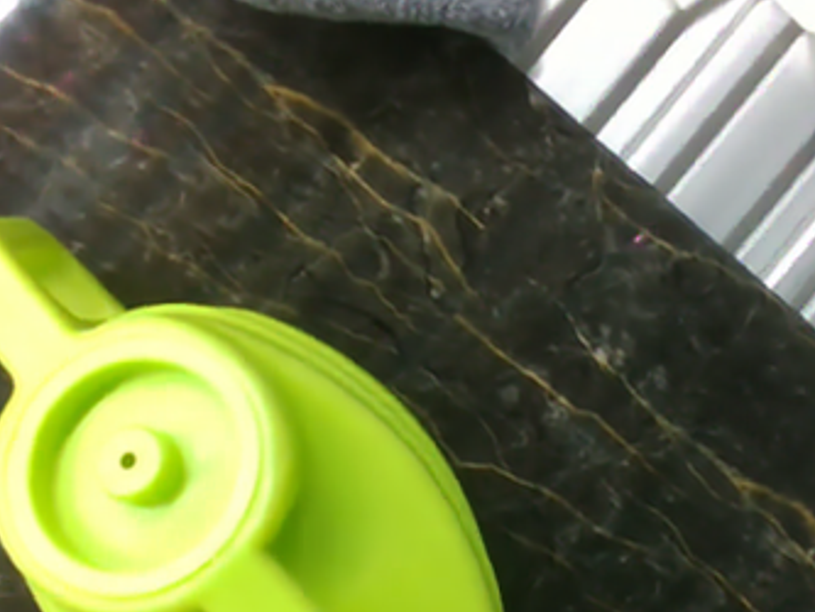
the round lid seen at (138,483) est. width: 7.8 centimeters.
viewer distance to the round lid seen at (138,483): 29.2 centimeters.
